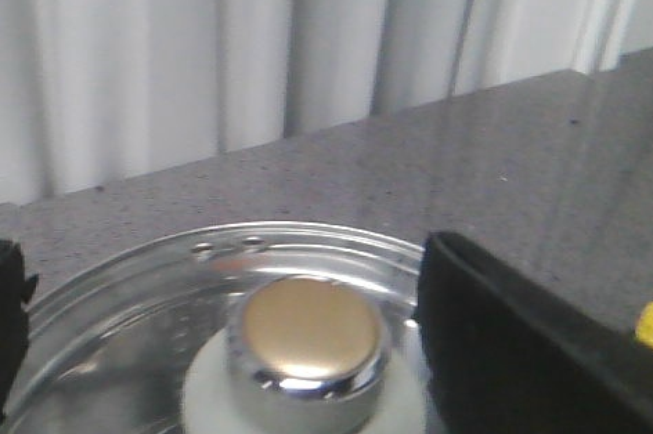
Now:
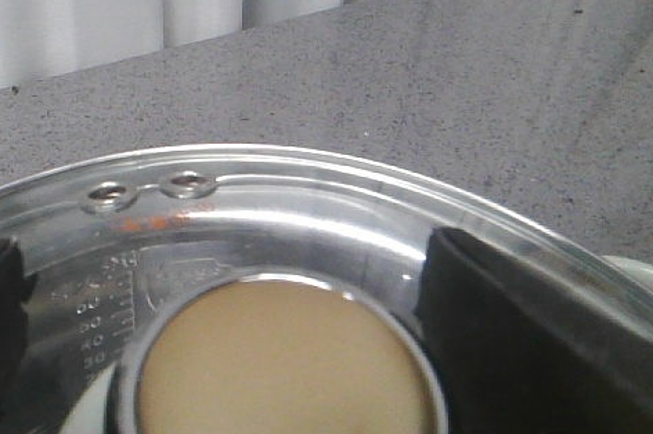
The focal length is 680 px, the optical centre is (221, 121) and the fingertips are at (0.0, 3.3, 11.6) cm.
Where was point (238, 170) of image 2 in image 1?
[283, 241]
